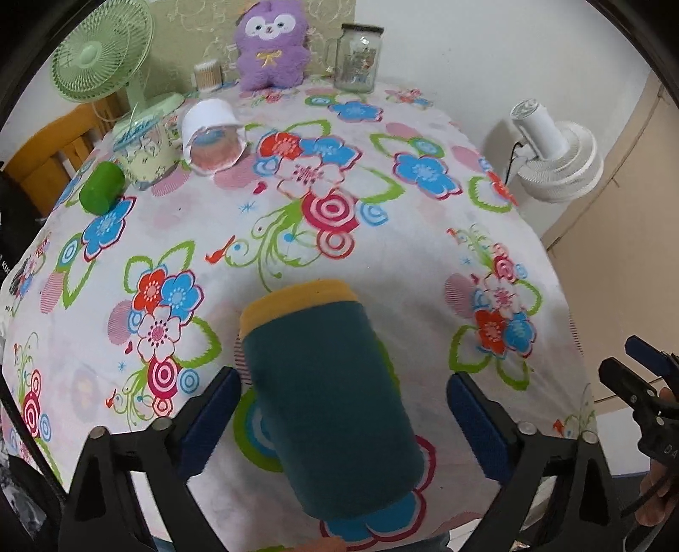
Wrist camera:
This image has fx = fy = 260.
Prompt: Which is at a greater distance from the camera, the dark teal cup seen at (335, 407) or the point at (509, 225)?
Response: The point at (509, 225).

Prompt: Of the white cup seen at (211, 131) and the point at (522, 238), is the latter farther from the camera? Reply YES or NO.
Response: YES.

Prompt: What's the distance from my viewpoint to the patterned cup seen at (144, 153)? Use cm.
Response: 18.4 centimeters.

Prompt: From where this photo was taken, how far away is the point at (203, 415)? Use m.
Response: 0.077 meters.

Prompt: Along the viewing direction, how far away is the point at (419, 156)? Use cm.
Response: 27.8 centimeters.

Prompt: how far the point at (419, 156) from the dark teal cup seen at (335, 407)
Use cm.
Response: 29.9 centimeters.

